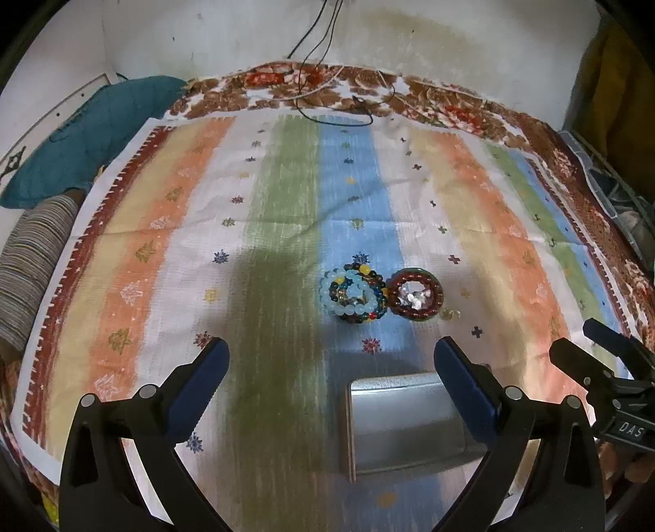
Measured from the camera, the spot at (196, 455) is 17.2 cm away.
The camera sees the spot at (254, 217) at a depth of 35.7 cm.
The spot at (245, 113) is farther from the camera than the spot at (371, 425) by 33.7 cm.
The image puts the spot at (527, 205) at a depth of 47.3 cm.
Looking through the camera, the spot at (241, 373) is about 23.2 cm away.
